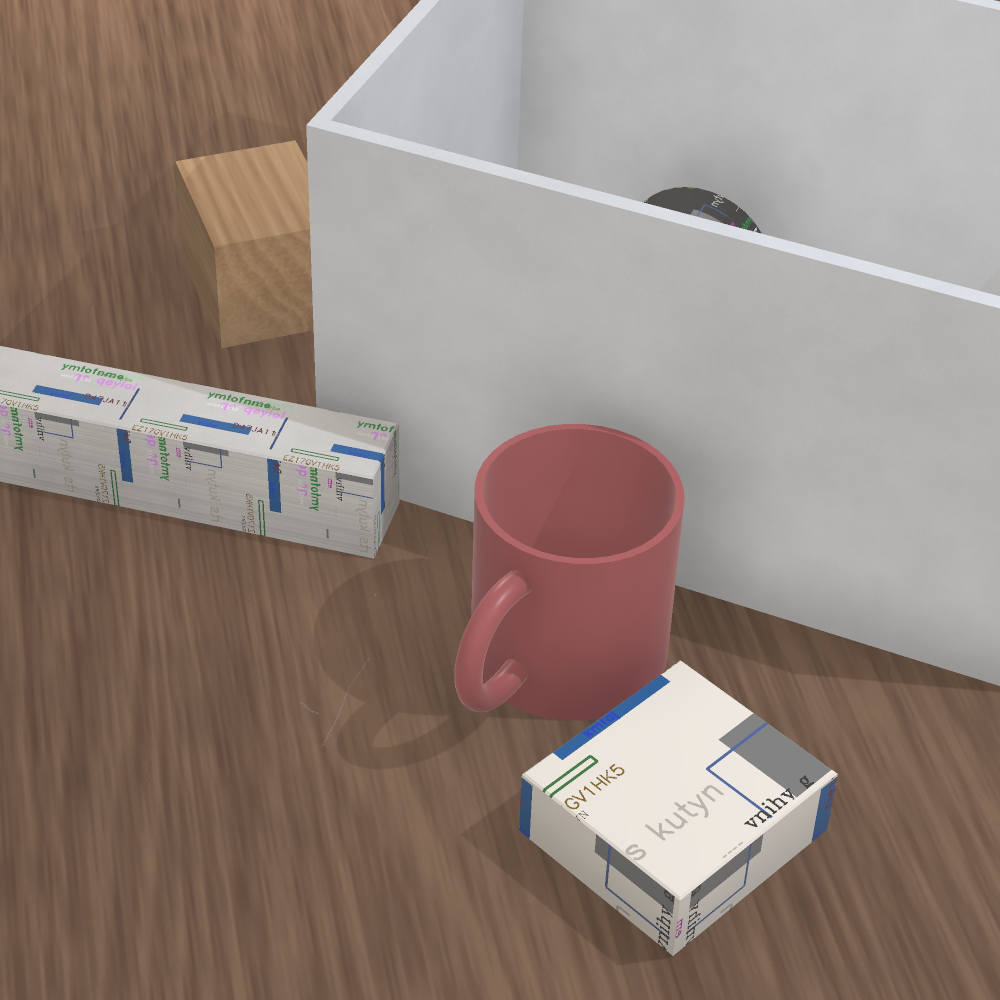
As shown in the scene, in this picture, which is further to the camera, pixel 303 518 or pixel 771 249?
pixel 303 518

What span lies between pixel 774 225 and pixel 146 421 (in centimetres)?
30.0

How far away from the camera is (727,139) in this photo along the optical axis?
1.000m

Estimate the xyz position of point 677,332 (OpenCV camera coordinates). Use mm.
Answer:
(64, -60, 826)

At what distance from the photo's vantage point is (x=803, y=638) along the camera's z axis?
0.886m

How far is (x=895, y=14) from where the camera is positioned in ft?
3.052

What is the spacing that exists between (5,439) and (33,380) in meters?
0.026

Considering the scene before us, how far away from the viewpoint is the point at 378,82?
2.856 feet

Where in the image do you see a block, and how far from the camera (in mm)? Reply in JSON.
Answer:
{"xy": [249, 240], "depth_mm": 977}

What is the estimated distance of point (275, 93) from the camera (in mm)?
1166

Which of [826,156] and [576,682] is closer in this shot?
[576,682]

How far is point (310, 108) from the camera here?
115.6 cm

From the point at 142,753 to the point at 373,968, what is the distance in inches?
5.05

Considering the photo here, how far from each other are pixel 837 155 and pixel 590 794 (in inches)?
13.35

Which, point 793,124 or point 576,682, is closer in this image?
point 576,682

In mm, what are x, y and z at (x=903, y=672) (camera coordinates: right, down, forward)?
(154, 66, 873)

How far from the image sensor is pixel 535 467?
0.859 m

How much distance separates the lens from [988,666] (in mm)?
866

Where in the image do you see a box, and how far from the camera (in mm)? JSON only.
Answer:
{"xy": [676, 805], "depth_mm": 780}
